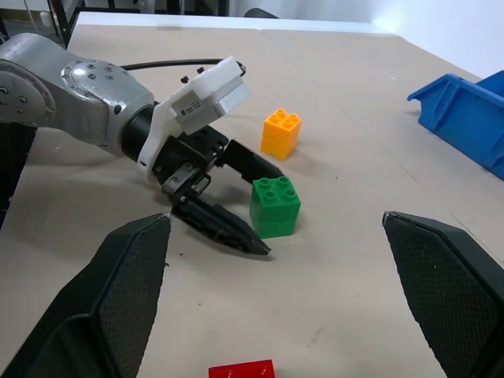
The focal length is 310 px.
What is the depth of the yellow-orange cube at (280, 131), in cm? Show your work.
Physical span ≈ 4.9 cm
Endpoints: (274, 157), (285, 111)
Span in the image = √((285 - 274)² + (157 - 111)²) = 47 px
Depth = focal length · physical span / span in the image = 310 · 4.9 / 47 = 32.3 cm
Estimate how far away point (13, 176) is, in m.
0.279
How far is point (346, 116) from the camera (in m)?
0.428
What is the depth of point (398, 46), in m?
0.735
